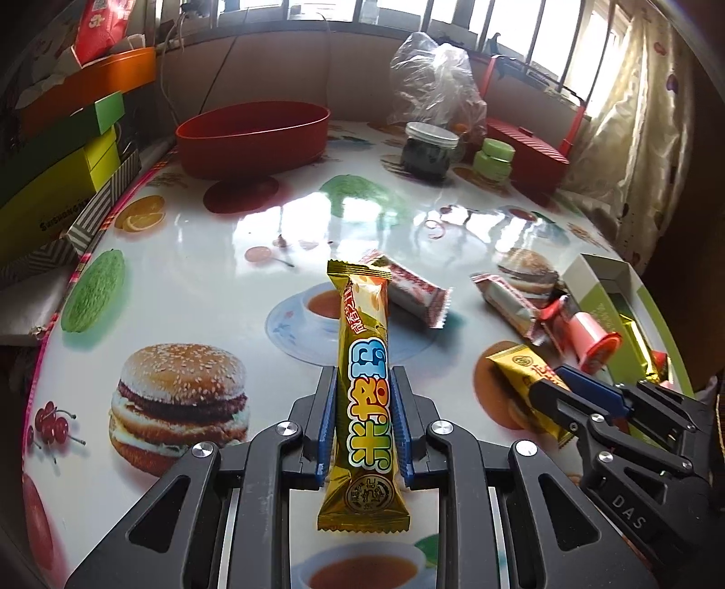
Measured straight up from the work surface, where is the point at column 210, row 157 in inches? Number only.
1.2
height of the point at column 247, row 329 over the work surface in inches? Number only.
0.0
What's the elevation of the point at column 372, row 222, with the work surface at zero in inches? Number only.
0.0
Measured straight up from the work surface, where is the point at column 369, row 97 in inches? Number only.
2.0
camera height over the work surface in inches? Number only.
5.7
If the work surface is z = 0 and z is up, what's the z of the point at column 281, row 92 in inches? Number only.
2.2
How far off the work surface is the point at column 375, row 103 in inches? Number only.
1.6
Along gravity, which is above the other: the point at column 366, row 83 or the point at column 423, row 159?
point at column 366, row 83
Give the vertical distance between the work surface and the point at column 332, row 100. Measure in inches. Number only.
1.5
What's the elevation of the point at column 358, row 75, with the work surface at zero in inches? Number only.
3.9
